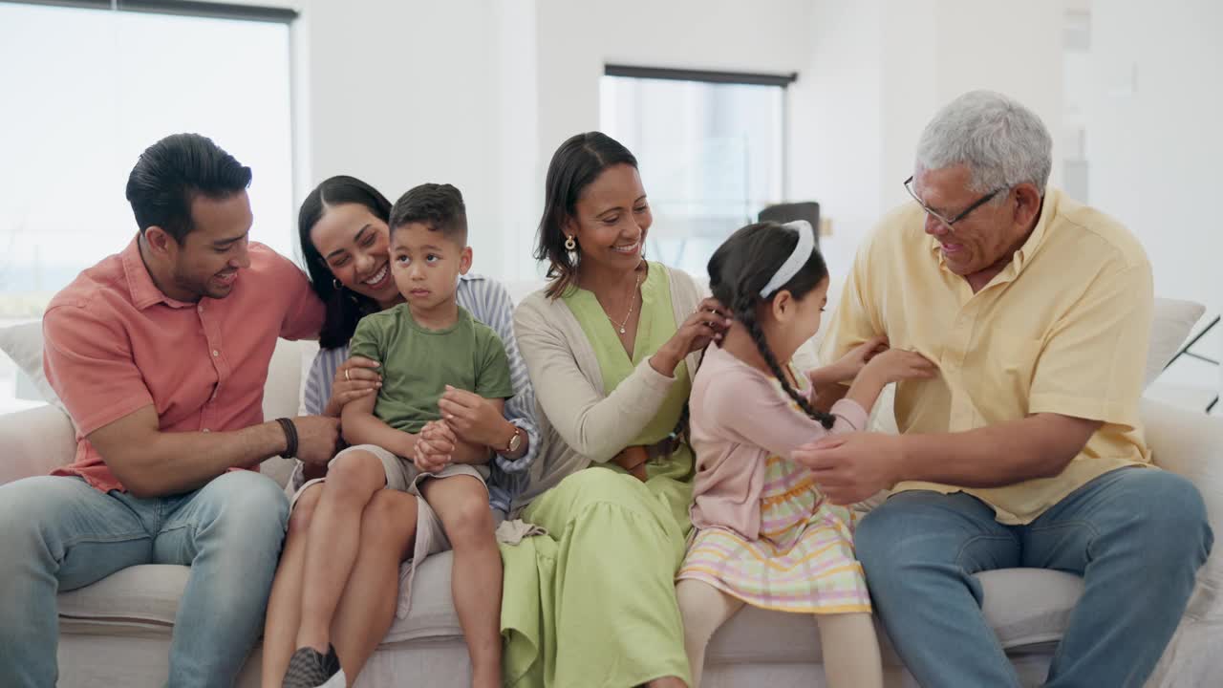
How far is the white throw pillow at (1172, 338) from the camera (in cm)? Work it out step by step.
Opposite edges: (1162, 297), (1149, 385)
Physical span ~ 19.2 cm
Apparent span = sqrt((1162 - 1149)**2 + (385 - 297)**2) = 89 px
Focal length ~ 1000 px
Depth = focal length * physical span / apparent span = 1000 * 19.2 / 89 = 215.7 cm
